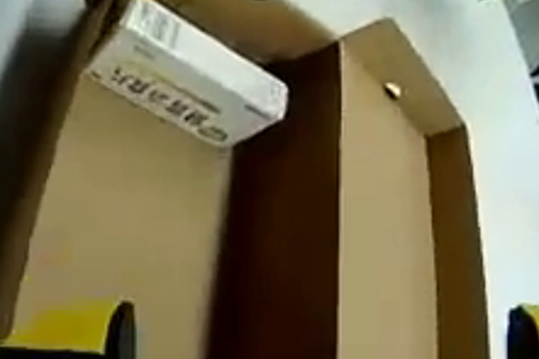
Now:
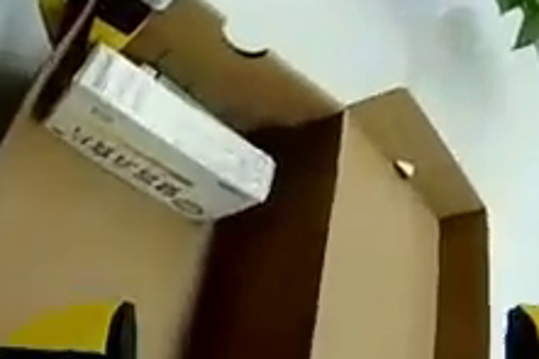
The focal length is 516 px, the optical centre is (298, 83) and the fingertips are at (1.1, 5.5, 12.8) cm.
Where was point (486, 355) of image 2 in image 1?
[480, 264]
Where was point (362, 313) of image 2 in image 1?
[366, 221]
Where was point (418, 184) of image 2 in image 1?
[405, 105]
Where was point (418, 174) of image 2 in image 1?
[405, 96]
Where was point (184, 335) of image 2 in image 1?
[218, 243]
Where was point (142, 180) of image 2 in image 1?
[173, 112]
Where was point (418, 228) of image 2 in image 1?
[409, 145]
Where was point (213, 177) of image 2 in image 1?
[239, 100]
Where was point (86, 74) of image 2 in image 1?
[130, 18]
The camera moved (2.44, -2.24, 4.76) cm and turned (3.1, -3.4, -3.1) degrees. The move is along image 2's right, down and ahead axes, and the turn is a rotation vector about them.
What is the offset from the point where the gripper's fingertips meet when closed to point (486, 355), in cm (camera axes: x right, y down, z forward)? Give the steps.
Same point in image 1: (480, 264)
Lens distortion: too large to triangulate
Depth ≈ 29.9 cm
Right of the camera ≈ 12.7 cm
Down from the camera ≈ 18.4 cm
From the fingertips = (right, down, depth) - fingertips = (12.7, 18.4, 29.9) - (1.1, 5.5, 12.8) = (11.6, 12.9, 17.1) cm
Between the fingers? no
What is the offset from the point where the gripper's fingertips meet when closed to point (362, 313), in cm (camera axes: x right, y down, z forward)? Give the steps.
Same point in image 1: (366, 221)
Lens distortion: too large to triangulate
Depth ≈ 26.0 cm
Right of the camera ≈ 3.4 cm
Down from the camera ≈ 12.5 cm
From the fingertips = (right, down, depth) - fingertips = (3.4, 12.5, 26.0) - (1.1, 5.5, 12.8) = (2.3, 7.0, 13.2) cm
Between the fingers? no
